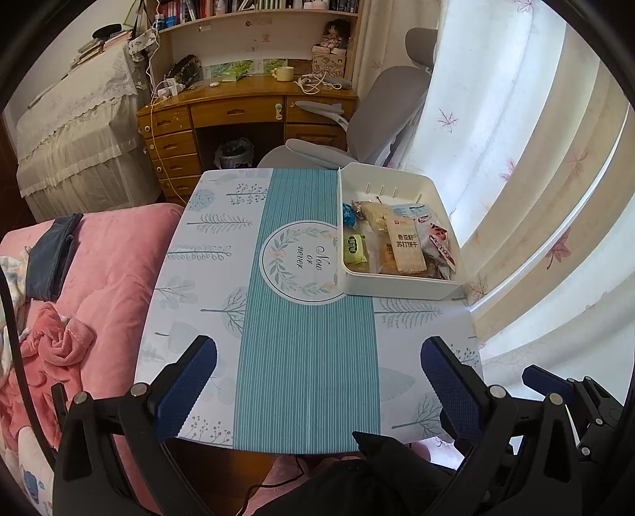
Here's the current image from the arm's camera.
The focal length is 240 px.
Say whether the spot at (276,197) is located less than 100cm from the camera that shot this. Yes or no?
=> yes
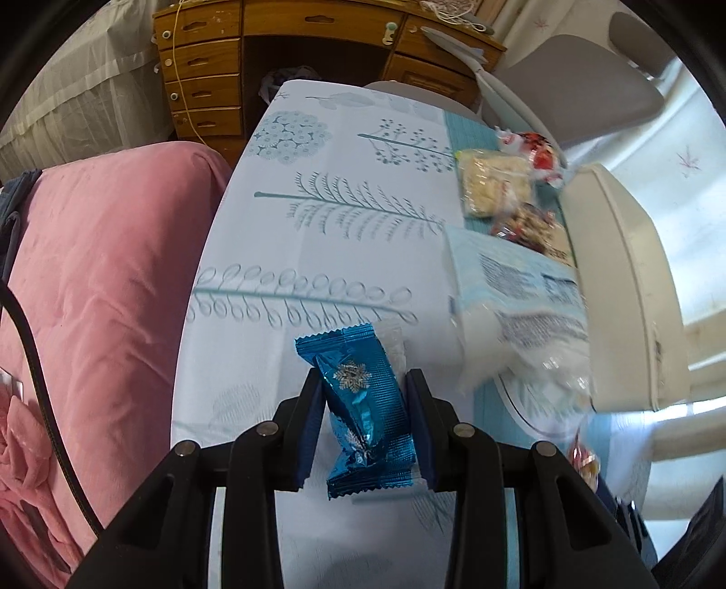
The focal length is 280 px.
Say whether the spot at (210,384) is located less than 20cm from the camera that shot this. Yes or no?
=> yes
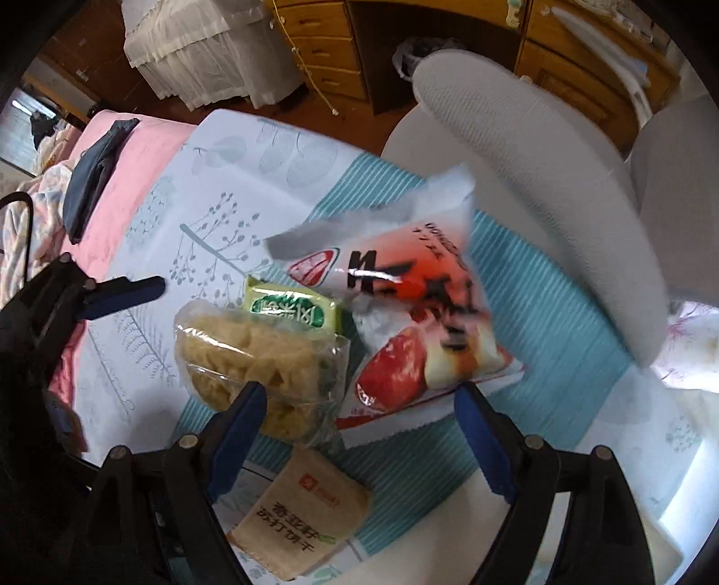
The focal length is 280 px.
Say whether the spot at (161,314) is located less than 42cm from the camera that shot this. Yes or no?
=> yes
